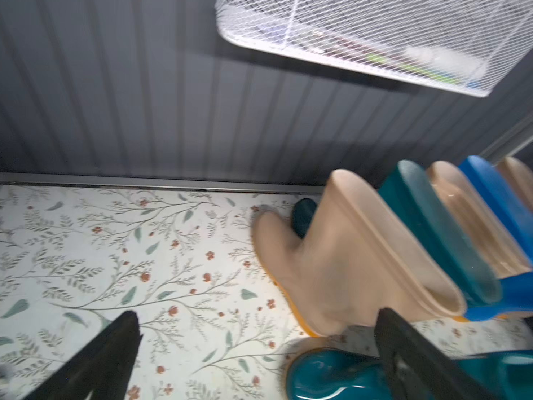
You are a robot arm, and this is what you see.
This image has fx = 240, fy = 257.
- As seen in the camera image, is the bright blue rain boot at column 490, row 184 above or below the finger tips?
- above
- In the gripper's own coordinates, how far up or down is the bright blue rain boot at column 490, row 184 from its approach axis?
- 7.4 centimeters down
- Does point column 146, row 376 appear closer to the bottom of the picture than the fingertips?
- yes
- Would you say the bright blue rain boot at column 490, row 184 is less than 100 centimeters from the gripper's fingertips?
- yes
